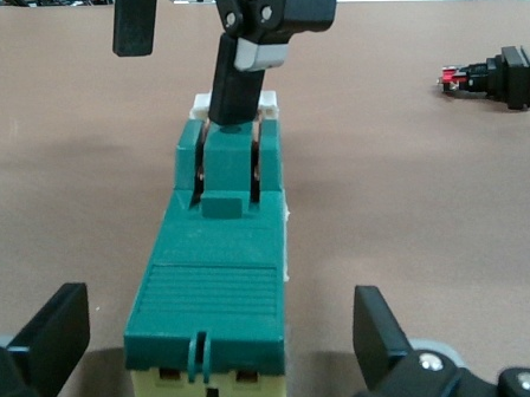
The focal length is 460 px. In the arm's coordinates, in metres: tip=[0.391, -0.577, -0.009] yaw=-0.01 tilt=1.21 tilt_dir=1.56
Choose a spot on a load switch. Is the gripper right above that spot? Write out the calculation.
Load switch: at (209, 288)
Spot straight below the gripper: (221, 311)
Gap right in the picture ≈ -0.001 m
Gap up in the picture ≈ -0.020 m (measured parallel to the ground, though from here the point appears above the landing spot)
Picture right, in the arm's axes = (cos(yaw), sin(yaw)) = (cos(-0.01), sin(-0.01)) = (1.000, -0.010)
Picture up, in the arm's axes = (-sin(yaw), cos(yaw)) = (0.010, 1.000)
Move = gap right * picture right + gap up * picture up = -0.001 * (1.000, -0.010) + (-0.020) * (0.010, 1.000) = (-0.001, -0.020) m
Target = tip + move = (0.391, -0.577) + (-0.001, -0.020) = (0.390, -0.597) m
Distance to move = sqrt((-0.001)^2 + (-0.020)^2) = 0.02002 m
Lined up (within 0.02 m)? 0.02002 >= 0.02, so no
